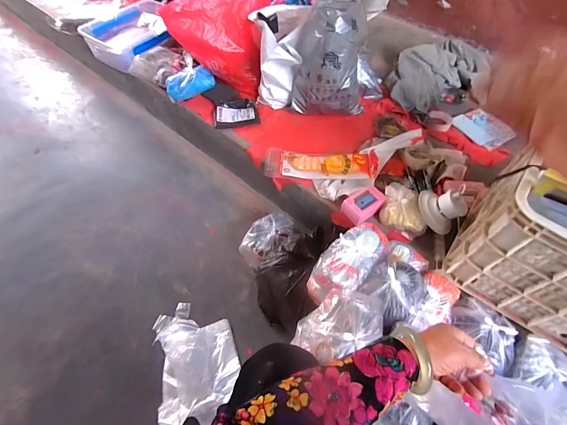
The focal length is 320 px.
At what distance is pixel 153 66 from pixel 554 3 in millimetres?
1577

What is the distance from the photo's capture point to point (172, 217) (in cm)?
104.7

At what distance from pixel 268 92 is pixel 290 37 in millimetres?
184

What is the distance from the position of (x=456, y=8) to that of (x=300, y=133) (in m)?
1.063

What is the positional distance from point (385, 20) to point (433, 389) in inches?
66.70

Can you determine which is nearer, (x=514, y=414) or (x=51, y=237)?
(x=514, y=414)

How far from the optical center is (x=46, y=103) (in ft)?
4.532

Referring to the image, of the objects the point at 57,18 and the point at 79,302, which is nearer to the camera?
the point at 79,302

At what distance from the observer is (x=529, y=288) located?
25.13 inches

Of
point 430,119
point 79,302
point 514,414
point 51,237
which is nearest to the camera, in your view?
point 514,414

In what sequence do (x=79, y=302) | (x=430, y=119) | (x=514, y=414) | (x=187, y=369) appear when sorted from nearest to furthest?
1. (x=514, y=414)
2. (x=187, y=369)
3. (x=79, y=302)
4. (x=430, y=119)

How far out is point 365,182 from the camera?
94.2 cm

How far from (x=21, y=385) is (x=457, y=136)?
1.441 m

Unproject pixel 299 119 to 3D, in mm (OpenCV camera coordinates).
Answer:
(56, -330, 1129)

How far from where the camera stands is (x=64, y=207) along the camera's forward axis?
1.065 m

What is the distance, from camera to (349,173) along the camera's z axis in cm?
94.8

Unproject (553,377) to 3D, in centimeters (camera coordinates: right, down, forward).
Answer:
(51.7, 31.6, 60.9)

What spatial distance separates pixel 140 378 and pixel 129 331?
0.426 ft

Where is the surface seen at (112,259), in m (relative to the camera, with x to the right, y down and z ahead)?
(-0.520, 0.144, 0.971)

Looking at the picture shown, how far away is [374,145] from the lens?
100.2 cm

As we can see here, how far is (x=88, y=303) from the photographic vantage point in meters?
0.897

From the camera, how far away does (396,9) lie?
1612 millimetres

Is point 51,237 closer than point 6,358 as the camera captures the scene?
No
